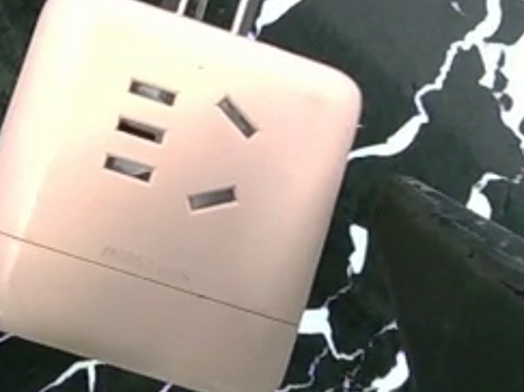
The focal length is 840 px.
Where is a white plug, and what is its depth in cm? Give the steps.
Location: (152, 216)
Opposite edges: (107, 361), (210, 27)
Size in the image = √((210 − 107)² + (361 − 27)²) = 350 px
Physical size ≈ 5.6 cm
Depth = focal length × physical size ÷ size in the image = 840 × 5.6 ÷ 350 = 13.4 cm
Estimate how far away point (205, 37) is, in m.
0.138
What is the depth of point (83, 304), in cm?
13.1
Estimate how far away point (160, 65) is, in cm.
13.6
